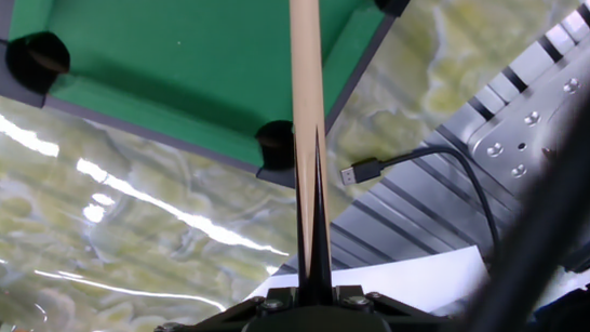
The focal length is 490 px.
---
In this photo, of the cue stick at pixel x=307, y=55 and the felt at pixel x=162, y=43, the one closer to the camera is the cue stick.
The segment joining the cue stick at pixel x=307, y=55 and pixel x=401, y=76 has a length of twelve inches.
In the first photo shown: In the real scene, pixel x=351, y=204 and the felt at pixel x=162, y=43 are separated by eleven inches, point to point.
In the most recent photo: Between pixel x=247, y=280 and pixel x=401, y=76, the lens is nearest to pixel x=401, y=76.
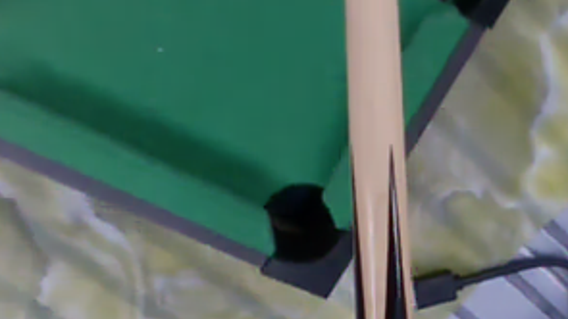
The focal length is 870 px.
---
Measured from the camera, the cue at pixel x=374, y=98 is seven inches away.
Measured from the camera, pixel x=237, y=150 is seventeen inches away.
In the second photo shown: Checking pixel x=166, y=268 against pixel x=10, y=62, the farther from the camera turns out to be pixel x=166, y=268.
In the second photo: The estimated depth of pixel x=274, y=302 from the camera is twenty-one inches.
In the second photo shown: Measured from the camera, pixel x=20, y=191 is nineteen inches away.
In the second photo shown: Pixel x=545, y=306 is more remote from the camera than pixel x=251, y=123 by four inches.
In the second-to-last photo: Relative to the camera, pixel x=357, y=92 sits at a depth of eighteen inches.
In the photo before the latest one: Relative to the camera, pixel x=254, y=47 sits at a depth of fourteen inches.
